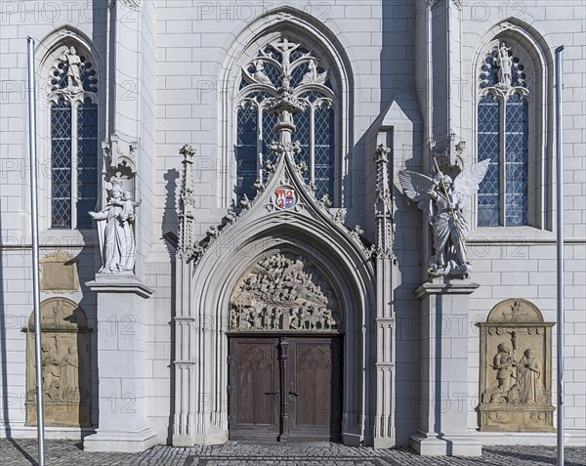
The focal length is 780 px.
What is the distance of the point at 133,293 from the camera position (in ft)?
46.0

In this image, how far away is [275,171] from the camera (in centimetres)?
1484

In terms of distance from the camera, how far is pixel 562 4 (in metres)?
15.3

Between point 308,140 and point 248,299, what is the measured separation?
3.49 m

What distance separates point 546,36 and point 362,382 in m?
7.64

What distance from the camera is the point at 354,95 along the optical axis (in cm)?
1567

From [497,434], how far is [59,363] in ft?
27.4

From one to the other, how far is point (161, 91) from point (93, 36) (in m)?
1.70

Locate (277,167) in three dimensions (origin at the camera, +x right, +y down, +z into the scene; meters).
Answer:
(-0.29, -1.24, 14.84)

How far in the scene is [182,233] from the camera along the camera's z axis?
1481cm

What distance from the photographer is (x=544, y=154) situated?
599 inches

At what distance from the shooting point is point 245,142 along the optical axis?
16.1 meters

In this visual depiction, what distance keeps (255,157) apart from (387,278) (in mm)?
3743

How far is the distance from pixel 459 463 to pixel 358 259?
4.13m

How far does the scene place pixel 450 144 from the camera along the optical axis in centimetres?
1398

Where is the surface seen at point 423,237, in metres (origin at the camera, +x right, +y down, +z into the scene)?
(2.44, 0.09, 14.62)

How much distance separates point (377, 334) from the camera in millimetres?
14555

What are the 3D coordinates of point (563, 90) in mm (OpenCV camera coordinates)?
(5267, -2781, 15219)
